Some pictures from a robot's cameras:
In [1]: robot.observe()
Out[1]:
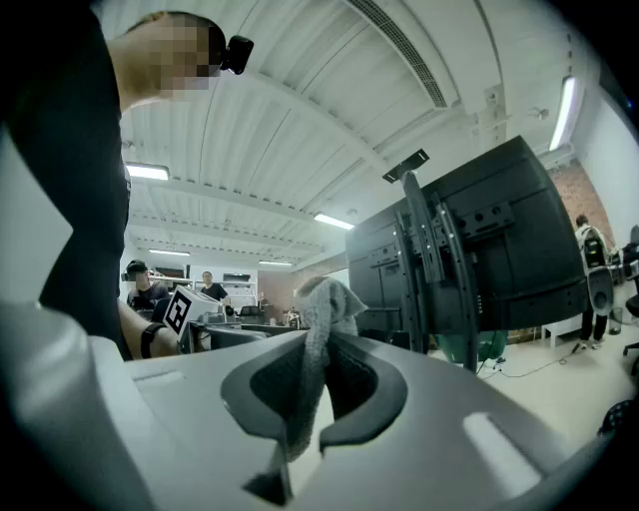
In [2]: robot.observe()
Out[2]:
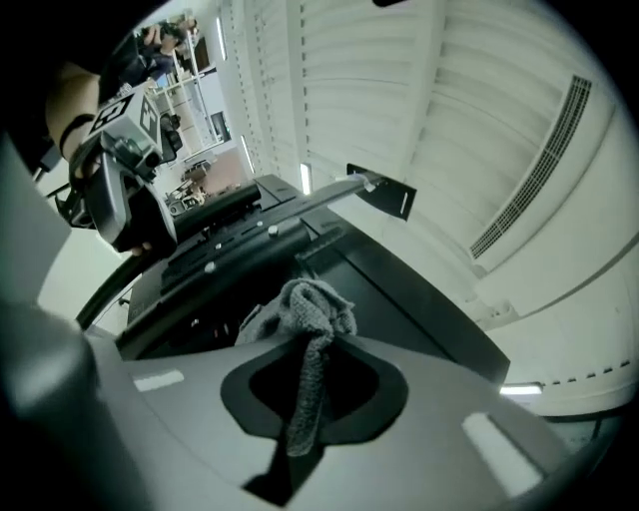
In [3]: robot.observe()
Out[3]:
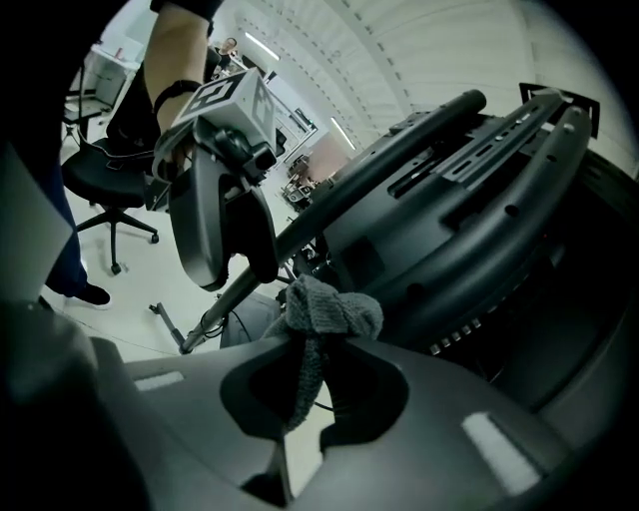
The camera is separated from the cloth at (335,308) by 0.1 meters.
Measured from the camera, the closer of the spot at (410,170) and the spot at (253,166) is the spot at (253,166).
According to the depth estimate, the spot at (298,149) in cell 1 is 1.6 meters from the camera.
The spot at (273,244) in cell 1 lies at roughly 4.1 meters from the camera.
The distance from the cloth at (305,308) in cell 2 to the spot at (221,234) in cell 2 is 0.3 meters.
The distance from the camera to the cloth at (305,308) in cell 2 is 0.1 meters.
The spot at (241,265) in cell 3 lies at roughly 1.5 meters from the camera.
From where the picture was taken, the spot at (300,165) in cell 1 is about 1.8 meters away.
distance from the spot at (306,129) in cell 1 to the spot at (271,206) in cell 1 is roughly 1.5 meters
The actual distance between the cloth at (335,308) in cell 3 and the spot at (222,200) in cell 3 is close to 0.1 meters.
